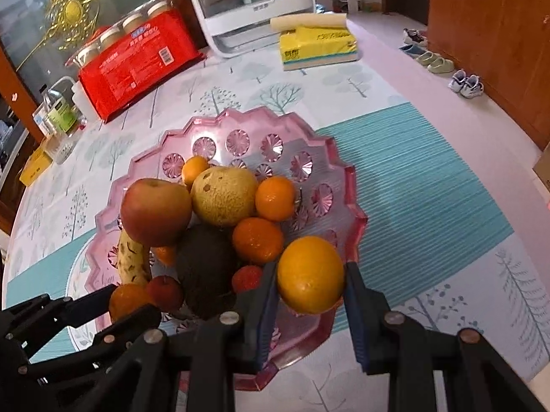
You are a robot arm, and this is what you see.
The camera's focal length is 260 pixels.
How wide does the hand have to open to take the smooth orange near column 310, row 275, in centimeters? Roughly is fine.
3

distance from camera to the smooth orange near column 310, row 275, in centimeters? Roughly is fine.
10

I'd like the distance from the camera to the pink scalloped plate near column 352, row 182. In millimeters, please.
190

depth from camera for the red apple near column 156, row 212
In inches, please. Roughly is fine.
7

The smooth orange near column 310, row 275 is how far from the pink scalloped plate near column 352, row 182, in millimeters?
105

